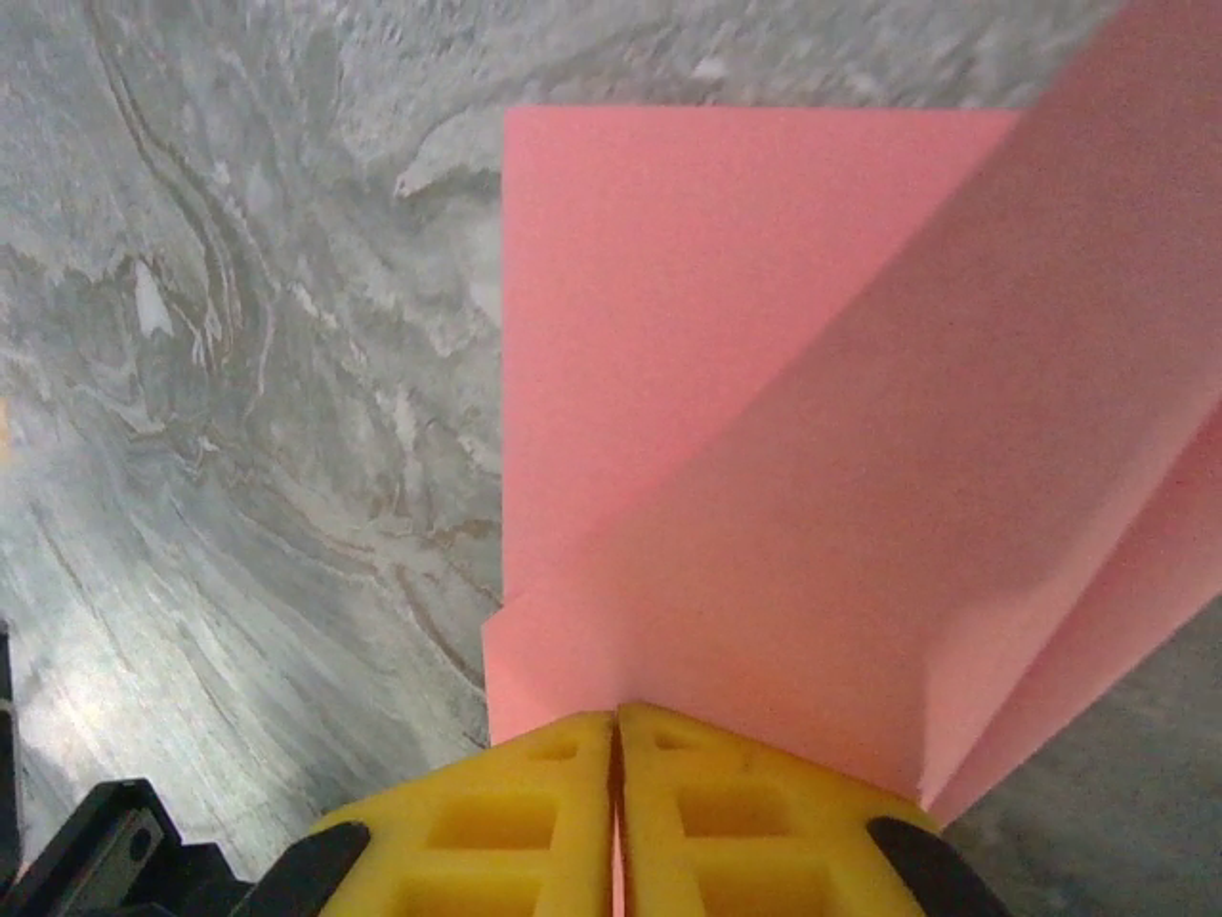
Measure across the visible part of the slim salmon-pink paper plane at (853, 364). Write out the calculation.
Actual size ≈ 5.8 cm
Endpoints: (853, 111), (853, 772)
Apparent size = 772 - 111 = 661 px
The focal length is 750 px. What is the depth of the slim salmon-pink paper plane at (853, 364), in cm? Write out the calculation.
Depth = focal length × actual size / apparent size = 750 × 5.8 / 661 = 6.6 cm
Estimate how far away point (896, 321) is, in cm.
5.9
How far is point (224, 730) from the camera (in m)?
0.21
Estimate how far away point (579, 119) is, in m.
0.08
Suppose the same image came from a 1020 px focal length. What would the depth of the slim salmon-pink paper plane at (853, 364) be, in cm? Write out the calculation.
Depth = focal length × actual size / apparent size = 1020 × 5.8 / 661 = 9.0 cm
